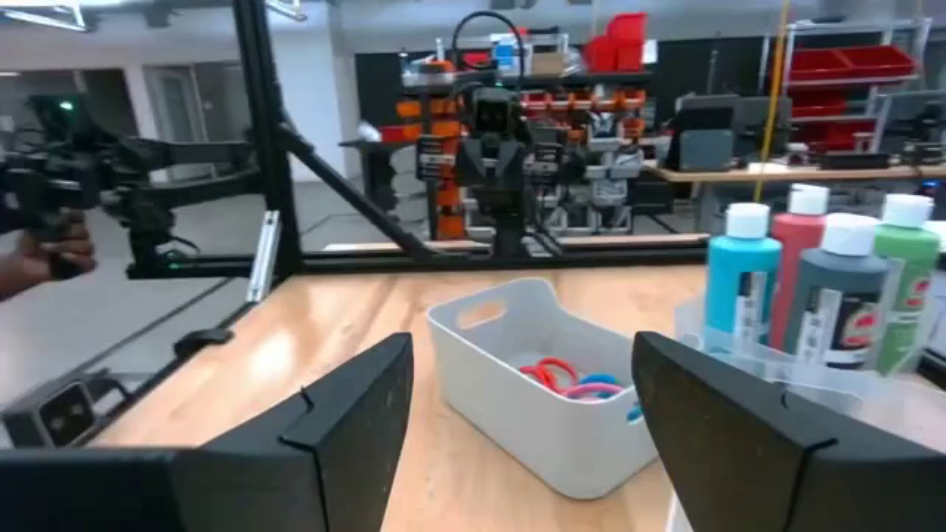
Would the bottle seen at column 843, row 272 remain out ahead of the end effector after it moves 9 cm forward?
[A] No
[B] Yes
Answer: B
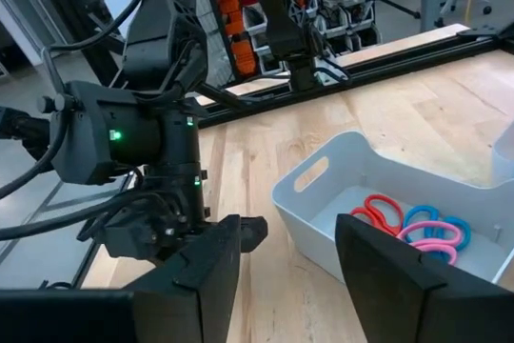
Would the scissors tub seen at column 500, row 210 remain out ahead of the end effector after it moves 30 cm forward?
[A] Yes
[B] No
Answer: B
